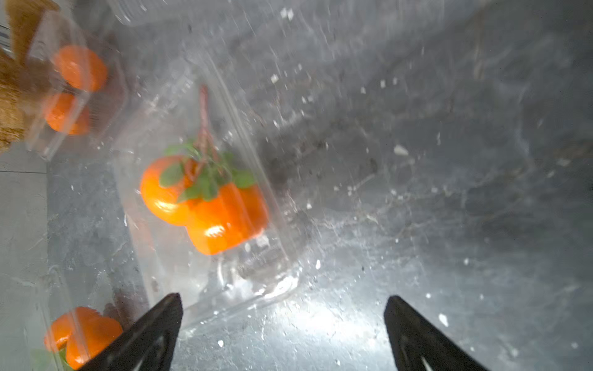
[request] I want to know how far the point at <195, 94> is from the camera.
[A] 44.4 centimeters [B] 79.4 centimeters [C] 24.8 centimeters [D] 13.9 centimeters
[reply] C
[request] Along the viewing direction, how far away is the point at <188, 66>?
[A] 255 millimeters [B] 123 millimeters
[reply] A
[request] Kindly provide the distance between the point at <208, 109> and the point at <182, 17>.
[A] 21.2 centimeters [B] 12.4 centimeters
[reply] B
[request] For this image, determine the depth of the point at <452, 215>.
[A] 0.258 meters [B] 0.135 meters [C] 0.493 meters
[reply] B
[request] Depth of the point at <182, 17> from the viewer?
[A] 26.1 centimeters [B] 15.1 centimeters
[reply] A
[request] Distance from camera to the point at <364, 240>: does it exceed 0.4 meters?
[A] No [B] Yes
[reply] A
